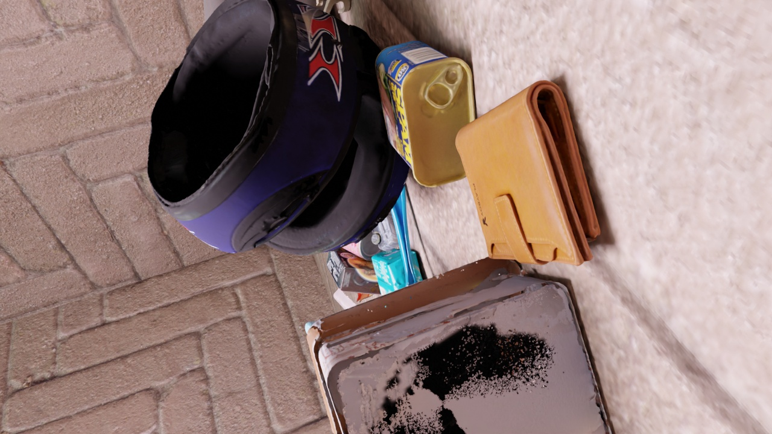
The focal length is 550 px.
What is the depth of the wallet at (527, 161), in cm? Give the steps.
Edge pixels: (526, 86), (578, 265)
Actual size ≈ 12.4 cm
Apparent size = sqrt((578 - 526)^2 + (265 - 86)^2) = 186 px
Distance = focal length * actual size / apparent size = 550 * 12.4 / 186 = 36.7 cm
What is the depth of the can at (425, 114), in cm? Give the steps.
Edge pixels: (418, 41), (443, 184)
Actual size ≈ 12.2 cm
Apparent size = sqrt((443 - 418)^2 + (184 - 41)^2) = 145 px
Distance = focal length * actual size / apparent size = 550 * 12.2 / 145 = 46.3 cm
